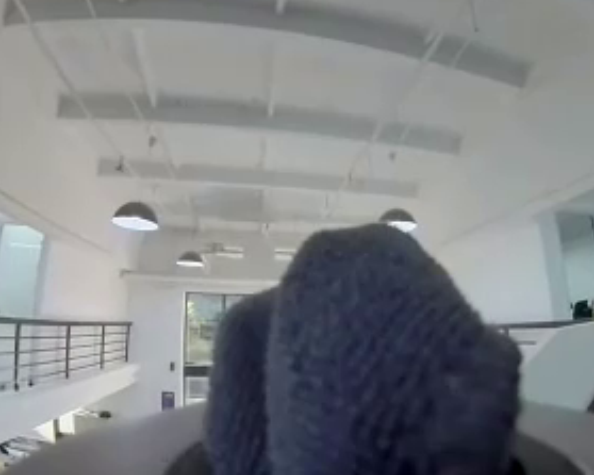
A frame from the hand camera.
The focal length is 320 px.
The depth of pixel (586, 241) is 120.4 in.
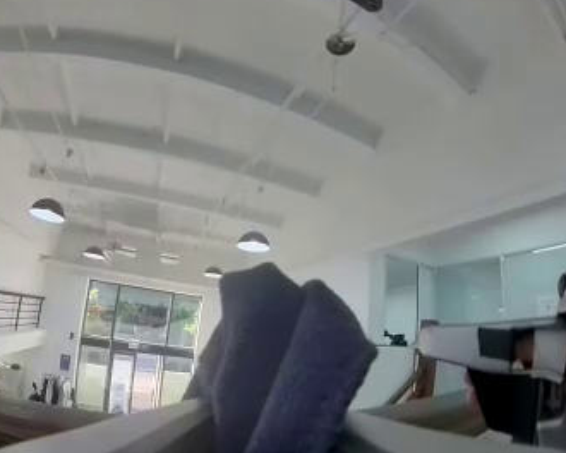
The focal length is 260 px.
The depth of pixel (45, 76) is 84.7 in.
